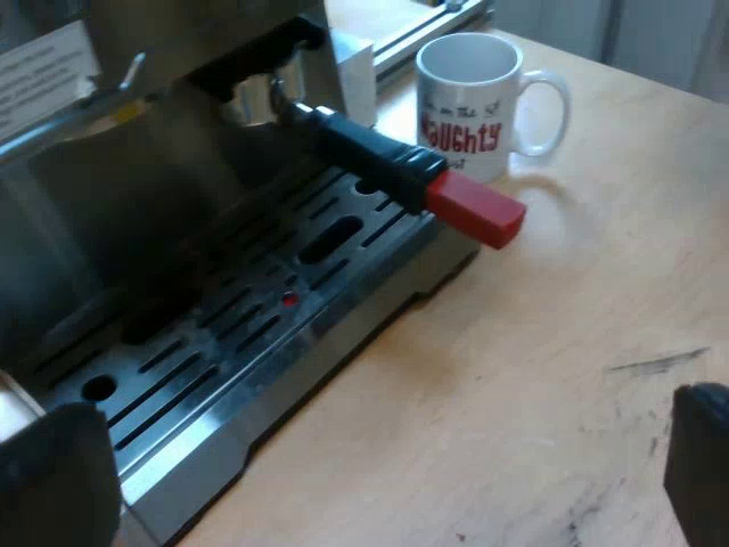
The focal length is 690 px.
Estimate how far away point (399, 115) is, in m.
0.658
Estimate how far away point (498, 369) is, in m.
0.448
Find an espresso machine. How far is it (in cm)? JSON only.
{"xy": [198, 259], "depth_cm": 45.0}
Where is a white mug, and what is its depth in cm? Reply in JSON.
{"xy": [480, 124], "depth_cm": 53.4}
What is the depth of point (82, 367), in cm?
39.2
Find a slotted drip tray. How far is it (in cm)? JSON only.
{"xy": [153, 364], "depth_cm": 39.1}
